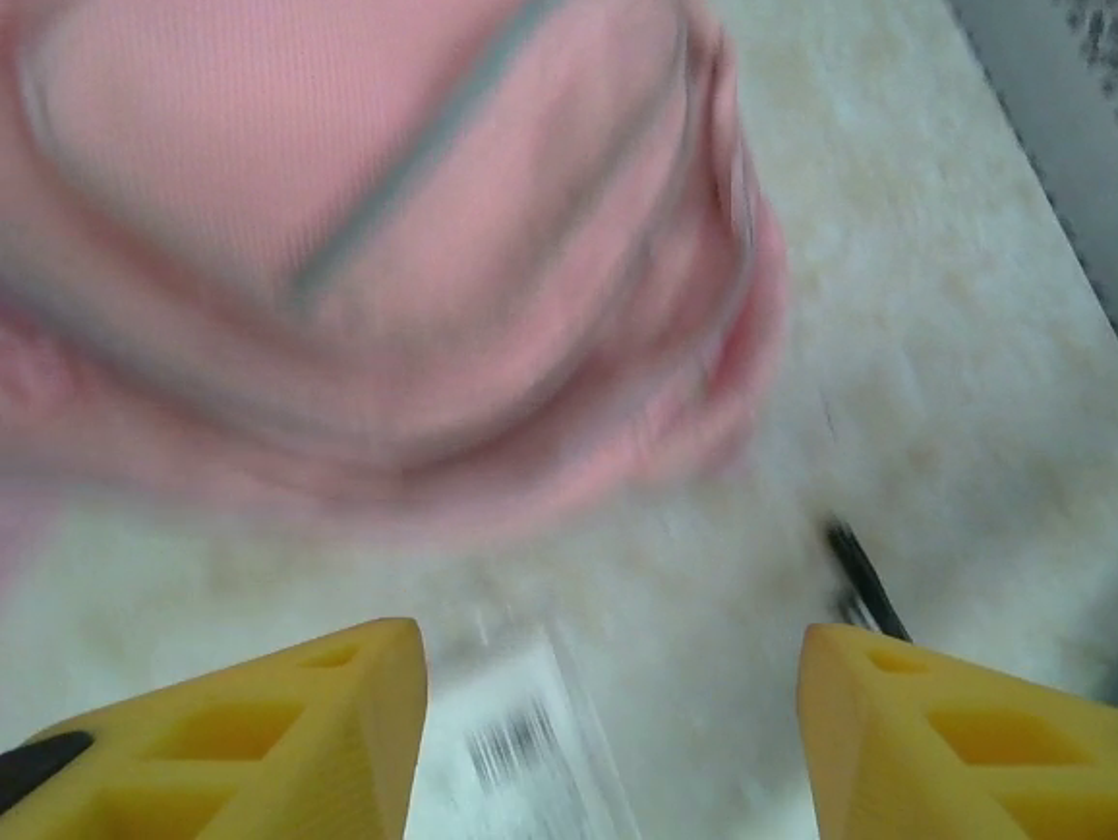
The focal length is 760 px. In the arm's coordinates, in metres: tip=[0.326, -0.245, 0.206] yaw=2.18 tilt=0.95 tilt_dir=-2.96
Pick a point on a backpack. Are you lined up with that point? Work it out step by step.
Backpack: at (389, 225)
Spot straight below the gripper: (322, 670)
Gap right in the picture: about -0.009 m, after correcting for the viewing angle (in raw pixels, the point is right of the landing spot)
Gap up in the picture: about 0.129 m
Picture right, in the arm's axes = (cos(yaw), sin(yaw)) = (cos(2.18), sin(2.18)) = (-0.572, 0.820)
Picture up, in the arm's axes = (-sin(yaw), cos(yaw)) = (-0.820, -0.572)
Move = gap right * picture right + gap up * picture up = -0.009 * (-0.572, 0.820) + 0.129 * (-0.820, -0.572) = (-0.101, -0.081) m
Goal = tip + move = (0.326, -0.245) + (-0.101, -0.081) = (0.225, -0.326) m
Distance to move = sqrt((-0.101)^2 + (-0.081)^2) = 0.129 m
Lined up (within 0.02 m)? 0.129 >= 0.02, so no
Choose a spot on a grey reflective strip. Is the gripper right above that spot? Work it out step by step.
Grey reflective strip: at (428, 148)
Spot straight below the gripper: (322, 670)
Gap right in the picture: about -0.001 m
Gap up in the picture: about 0.159 m
Picture right, in the arm's axes = (cos(yaw), sin(yaw)) = (cos(2.18), sin(2.18)) = (-0.572, 0.820)
Picture up, in the arm's axes = (-sin(yaw), cos(yaw)) = (-0.820, -0.572)
Move = gap right * picture right + gap up * picture up = -0.001 * (-0.572, 0.820) + 0.159 * (-0.820, -0.572) = (-0.130, -0.092) m
Goal = tip + move = (0.326, -0.245) + (-0.130, -0.092) = (0.196, -0.337) m
Distance to move = sqrt((-0.130)^2 + (-0.092)^2) = 0.159 m
Lined up (within 0.02 m)? 0.159 >= 0.02, so no
